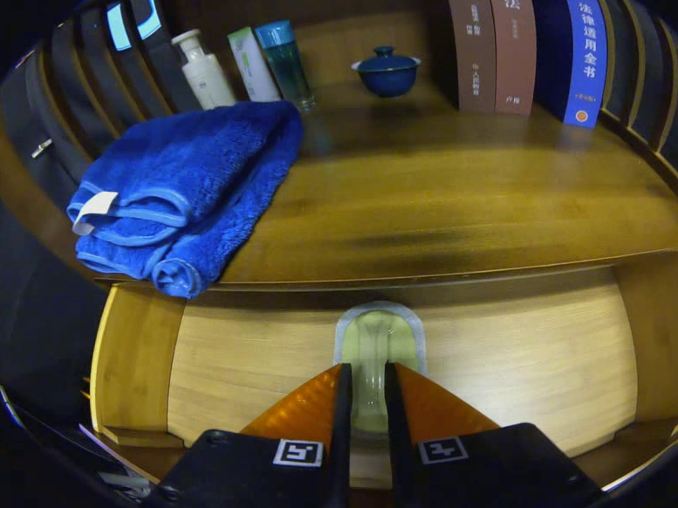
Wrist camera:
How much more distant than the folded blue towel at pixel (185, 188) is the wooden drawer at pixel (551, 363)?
4.4 centimetres
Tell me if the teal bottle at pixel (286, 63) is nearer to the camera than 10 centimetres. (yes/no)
No
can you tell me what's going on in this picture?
a gripper with orange fingers is reaching into an open wooden drawer around a clear object, with a blue towel, some bottles, a small lidded pot and a few books on the wooden surface above.
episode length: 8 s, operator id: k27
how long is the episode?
the episode is 8 seconds long.
